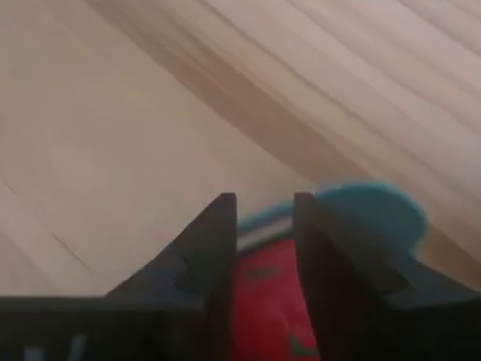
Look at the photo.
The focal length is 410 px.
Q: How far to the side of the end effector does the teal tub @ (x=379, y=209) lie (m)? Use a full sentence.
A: For the fingers to line up with the teal tub @ (x=379, y=209), the hand should shift 0.041 m to the right.
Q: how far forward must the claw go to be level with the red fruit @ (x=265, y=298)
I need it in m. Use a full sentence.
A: The fingertips would draw level with the red fruit @ (x=265, y=298) after a forward move of 0.012 m.
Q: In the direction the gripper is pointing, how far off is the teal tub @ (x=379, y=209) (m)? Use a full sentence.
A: Depth-wise, along the approach, the teal tub @ (x=379, y=209) lies in front of the fingers by 0.029 m.
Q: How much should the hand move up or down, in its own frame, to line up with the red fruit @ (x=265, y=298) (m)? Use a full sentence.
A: The up/down offset of the red fruit @ (x=265, y=298) from the tool axis, in the end effector's frame, is 0.042 m down.
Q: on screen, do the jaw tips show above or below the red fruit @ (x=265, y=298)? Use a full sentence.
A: The jaw tips appear above the red fruit @ (x=265, y=298) in the photo.
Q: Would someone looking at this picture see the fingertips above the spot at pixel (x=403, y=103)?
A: No.
